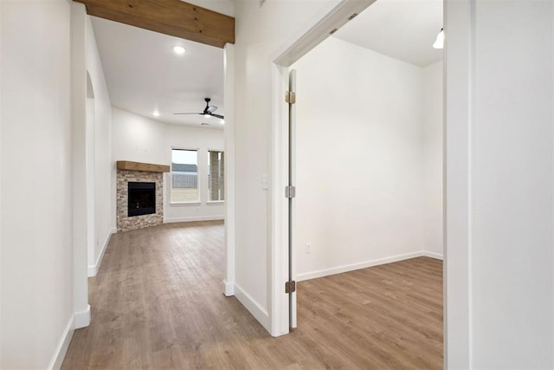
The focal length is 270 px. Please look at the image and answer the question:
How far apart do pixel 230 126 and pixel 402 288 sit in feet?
8.28

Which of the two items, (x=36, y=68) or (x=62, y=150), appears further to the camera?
(x=62, y=150)

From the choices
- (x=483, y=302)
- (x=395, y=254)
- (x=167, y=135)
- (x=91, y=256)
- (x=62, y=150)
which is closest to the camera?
(x=483, y=302)

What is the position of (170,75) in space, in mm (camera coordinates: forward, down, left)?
(4625, -1867, 1815)

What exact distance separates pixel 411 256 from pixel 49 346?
4.23 m

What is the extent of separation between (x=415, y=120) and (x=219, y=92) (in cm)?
368

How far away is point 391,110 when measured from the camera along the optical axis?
13.0 ft

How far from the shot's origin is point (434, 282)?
3.11 meters

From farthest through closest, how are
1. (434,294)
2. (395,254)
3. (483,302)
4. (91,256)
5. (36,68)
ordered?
(395,254), (91,256), (434,294), (36,68), (483,302)

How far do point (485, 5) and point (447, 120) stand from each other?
34 cm

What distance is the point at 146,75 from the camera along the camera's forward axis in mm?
4590

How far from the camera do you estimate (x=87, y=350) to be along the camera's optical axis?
1.82 meters

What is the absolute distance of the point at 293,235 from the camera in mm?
2078

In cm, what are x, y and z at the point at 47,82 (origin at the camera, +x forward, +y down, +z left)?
(148, -56, 126)

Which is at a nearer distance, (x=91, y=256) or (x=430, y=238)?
(x=91, y=256)

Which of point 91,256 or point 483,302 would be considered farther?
point 91,256

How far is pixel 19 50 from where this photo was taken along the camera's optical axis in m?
1.14

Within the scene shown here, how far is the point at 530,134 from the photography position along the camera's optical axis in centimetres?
73

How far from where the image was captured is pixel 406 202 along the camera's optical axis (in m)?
4.09

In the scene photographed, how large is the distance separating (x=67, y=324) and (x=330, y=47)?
3756mm

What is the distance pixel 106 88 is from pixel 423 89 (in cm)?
549

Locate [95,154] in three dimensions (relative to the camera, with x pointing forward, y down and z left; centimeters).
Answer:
(383, -43, 257)

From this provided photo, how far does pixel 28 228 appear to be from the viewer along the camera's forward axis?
1.21 meters
